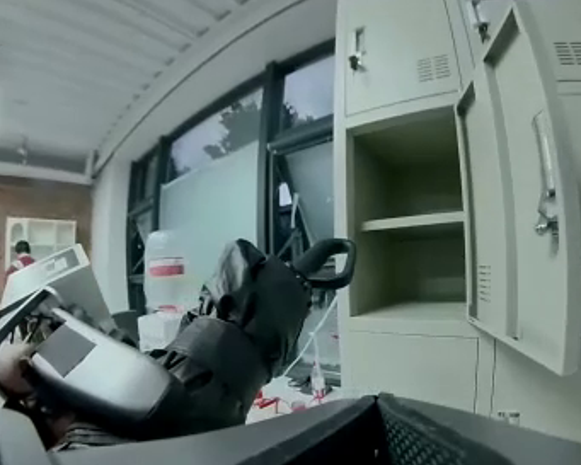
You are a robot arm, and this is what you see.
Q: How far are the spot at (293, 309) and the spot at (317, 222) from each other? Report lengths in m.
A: Looks like 1.38 m.
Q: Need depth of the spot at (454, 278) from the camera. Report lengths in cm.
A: That's 69 cm.
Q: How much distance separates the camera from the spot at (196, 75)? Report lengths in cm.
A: I'd say 215 cm.
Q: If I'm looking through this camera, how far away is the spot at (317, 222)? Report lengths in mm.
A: About 1549 mm.
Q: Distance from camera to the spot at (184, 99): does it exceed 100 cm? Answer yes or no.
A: Yes
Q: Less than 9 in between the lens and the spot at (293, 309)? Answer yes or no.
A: Yes
